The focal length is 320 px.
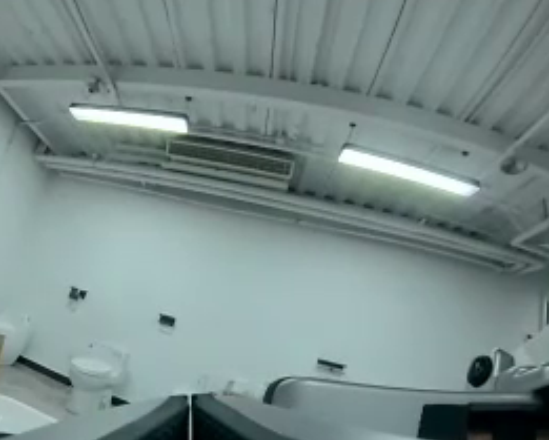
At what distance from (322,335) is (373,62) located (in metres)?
2.544

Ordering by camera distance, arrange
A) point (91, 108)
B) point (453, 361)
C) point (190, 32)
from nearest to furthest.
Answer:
point (190, 32), point (91, 108), point (453, 361)

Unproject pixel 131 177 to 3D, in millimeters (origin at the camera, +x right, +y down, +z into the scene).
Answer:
(-1607, -504, 3351)

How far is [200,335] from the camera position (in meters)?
3.123

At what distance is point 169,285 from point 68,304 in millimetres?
1241

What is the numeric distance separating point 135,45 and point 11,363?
3.418 m

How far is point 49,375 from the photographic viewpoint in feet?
8.858

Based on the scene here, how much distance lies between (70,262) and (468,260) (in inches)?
185.37

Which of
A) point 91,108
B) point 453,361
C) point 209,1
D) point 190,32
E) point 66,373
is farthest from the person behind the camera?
point 453,361

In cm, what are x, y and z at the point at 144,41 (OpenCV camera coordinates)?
(-92.1, -139.2, 210.8)

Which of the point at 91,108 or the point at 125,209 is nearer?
the point at 91,108

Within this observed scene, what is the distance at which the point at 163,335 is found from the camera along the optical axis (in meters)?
3.072

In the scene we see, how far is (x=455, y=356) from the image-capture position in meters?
3.330

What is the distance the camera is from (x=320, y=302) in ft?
11.122

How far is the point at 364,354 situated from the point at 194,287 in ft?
6.393

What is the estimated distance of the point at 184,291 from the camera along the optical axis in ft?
10.704

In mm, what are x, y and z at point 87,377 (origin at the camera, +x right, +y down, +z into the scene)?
(-1537, 1371, 2191)

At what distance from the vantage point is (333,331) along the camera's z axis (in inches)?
129.78

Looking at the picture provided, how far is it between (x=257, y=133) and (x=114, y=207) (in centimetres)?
196.5

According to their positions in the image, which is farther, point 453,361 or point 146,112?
point 453,361

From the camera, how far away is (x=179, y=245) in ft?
11.277

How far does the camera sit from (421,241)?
3.586 m

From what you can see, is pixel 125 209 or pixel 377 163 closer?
pixel 377 163
